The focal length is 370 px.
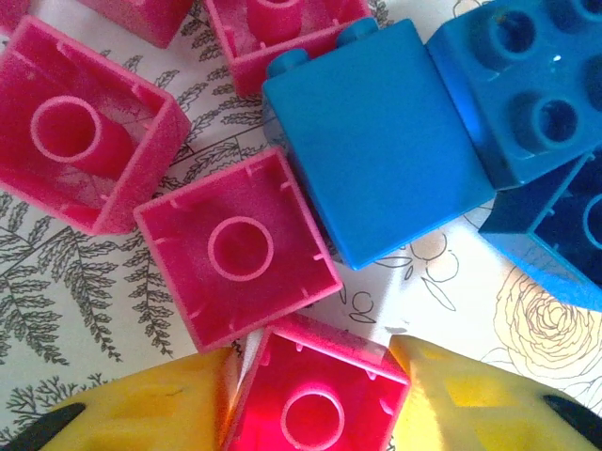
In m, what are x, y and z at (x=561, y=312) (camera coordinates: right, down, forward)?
(0.074, 0.025, 0.105)

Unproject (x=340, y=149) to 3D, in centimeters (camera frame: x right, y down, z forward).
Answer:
(0.7, -1.4, 6.7)

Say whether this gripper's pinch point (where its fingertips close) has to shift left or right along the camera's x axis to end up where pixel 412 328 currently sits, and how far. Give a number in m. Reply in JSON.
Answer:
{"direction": "right", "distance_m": 0.028}

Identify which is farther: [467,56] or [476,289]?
[476,289]

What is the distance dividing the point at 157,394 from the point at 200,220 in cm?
3.7

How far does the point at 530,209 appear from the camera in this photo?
0.083 m

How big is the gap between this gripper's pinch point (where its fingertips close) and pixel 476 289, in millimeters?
50

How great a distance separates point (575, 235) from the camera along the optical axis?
84mm

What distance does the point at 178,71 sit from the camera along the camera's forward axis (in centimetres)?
9.5

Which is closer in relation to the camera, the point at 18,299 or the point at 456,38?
the point at 456,38

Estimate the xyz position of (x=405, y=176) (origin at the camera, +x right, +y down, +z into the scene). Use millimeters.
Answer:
(19, -9, 68)

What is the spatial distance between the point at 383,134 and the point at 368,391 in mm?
54

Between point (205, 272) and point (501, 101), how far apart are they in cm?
6.9

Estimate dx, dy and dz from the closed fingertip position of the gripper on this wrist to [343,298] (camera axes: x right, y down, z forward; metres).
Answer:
(0.009, -0.015, 0.005)

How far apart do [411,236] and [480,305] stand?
5.0 centimetres

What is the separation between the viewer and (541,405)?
2.37 inches

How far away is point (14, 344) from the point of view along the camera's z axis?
3.54 inches

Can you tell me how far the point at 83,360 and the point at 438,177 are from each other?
0.094 metres

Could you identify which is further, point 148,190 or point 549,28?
point 148,190

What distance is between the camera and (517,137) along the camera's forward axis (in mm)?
62

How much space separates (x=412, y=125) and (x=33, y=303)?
0.098m

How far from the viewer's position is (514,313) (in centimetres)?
10.3

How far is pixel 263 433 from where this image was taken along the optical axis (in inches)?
3.08

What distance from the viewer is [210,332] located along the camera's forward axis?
75 millimetres
